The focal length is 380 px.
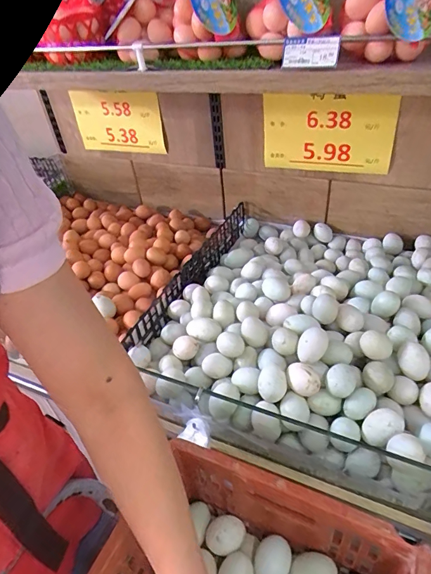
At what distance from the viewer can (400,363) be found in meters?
0.60

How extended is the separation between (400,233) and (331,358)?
478 mm

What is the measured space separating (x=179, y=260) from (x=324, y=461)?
0.56 meters

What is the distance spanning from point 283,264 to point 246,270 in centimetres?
9.9

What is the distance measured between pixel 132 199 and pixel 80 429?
0.95 m

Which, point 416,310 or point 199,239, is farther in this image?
point 199,239

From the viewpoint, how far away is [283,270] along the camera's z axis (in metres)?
0.91

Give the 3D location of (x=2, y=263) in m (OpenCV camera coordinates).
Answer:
(-0.131, -0.015, 0.236)

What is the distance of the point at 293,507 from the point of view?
0.45m

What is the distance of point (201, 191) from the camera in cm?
109.5

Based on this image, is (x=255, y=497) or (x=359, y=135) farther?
(x=359, y=135)

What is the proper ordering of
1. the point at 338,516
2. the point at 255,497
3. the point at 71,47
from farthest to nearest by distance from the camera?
the point at 71,47
the point at 255,497
the point at 338,516

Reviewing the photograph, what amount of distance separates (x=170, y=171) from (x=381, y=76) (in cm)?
68.4

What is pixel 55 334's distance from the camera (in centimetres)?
27.0

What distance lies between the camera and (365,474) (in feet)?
1.77

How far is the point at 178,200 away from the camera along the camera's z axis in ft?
3.73

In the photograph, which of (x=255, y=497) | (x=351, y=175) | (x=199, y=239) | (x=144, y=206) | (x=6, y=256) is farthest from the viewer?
(x=144, y=206)

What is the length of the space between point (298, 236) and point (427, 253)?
30.4 centimetres

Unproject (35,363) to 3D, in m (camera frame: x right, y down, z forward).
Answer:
(-0.137, 0.059, 0.292)

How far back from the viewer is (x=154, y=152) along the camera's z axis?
1.05 meters

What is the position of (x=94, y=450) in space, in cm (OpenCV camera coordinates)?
(-10.6, 14.3, 33.6)

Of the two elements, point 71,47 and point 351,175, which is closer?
point 71,47

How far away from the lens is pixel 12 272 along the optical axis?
24.3 cm
